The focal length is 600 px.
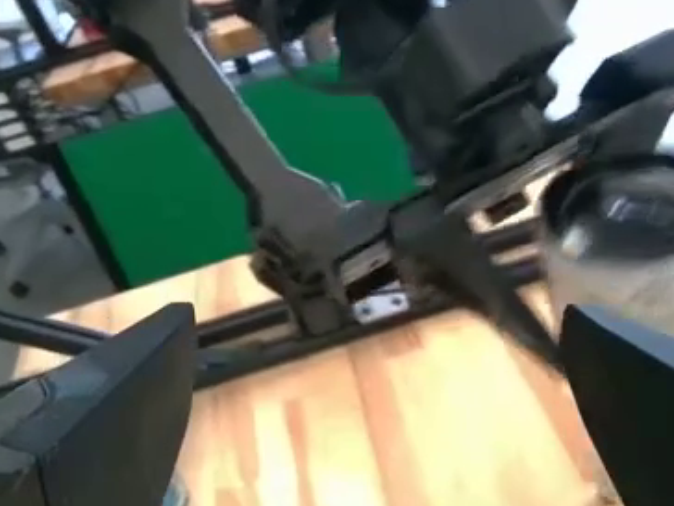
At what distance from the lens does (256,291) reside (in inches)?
27.35

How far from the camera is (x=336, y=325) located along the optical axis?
602 mm

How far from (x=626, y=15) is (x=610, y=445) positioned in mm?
3306

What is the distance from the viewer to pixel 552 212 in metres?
0.198

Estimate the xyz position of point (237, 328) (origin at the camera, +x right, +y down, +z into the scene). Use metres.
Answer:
(-0.104, 0.079, 0.634)

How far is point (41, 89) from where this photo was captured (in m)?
1.515

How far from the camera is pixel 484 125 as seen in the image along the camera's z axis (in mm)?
240

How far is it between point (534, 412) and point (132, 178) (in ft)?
4.319

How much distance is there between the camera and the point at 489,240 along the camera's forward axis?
641mm

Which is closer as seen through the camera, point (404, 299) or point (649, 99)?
point (649, 99)

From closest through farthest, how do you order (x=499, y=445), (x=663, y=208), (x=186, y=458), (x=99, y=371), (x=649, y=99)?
(x=99, y=371), (x=663, y=208), (x=649, y=99), (x=499, y=445), (x=186, y=458)

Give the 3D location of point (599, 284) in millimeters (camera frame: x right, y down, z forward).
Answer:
(77, 9, 177)

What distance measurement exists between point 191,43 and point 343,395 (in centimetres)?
33.8

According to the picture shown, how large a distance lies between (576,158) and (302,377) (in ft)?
1.303

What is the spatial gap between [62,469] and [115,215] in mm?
1675

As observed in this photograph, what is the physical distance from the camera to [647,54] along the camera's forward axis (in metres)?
0.240

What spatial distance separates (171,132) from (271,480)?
45.84 inches

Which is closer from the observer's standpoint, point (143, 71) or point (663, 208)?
point (663, 208)

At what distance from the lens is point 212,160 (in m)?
1.564

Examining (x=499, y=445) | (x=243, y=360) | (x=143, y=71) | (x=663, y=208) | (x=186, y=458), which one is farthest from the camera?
(x=143, y=71)

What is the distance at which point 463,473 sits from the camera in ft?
1.572

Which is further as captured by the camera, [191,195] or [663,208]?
[191,195]

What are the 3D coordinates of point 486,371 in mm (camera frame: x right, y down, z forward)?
(133, 106, 544)
